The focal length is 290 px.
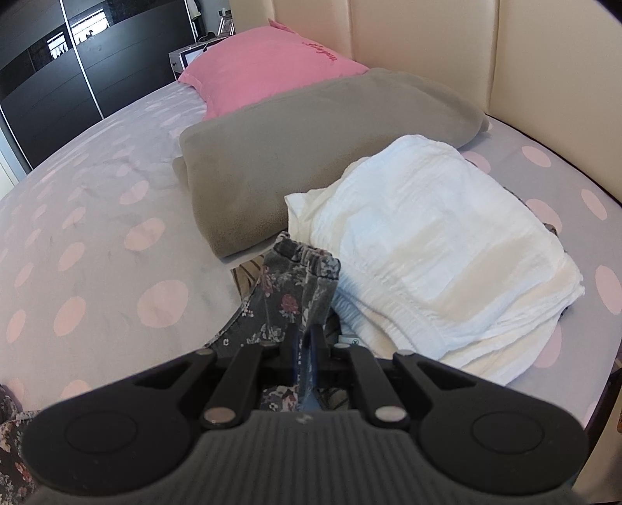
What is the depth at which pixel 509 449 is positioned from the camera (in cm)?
3.9

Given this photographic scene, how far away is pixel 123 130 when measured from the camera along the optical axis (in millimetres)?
768

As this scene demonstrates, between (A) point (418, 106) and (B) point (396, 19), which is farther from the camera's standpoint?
(B) point (396, 19)

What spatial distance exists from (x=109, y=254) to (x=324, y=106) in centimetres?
40.5

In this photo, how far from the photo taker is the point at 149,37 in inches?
48.53

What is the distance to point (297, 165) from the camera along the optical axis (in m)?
0.339

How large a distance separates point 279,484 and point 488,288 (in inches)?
8.36

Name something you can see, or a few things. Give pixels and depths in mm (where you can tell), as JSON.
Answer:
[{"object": "folded khaki blanket", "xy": [311, 147], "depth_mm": 354}, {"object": "floral trousers", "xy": [295, 287]}, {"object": "pink pillow", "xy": [268, 66], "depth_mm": 564}, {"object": "dotted sheet", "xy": [89, 217], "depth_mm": 460}]

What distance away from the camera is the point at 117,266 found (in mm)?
358

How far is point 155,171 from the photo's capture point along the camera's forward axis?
0.512 metres

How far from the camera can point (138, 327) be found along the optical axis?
11.40 inches

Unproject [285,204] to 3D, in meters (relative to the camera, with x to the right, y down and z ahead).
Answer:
(-0.022, -0.066, 0.316)

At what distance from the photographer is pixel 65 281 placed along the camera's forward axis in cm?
36.0

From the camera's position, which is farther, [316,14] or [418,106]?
[316,14]

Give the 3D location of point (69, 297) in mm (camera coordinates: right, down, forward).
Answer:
(-359, 50, 335)

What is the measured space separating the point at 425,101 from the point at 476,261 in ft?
1.133

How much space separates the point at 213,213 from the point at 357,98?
0.304 meters

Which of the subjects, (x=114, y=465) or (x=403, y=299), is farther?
(x=403, y=299)
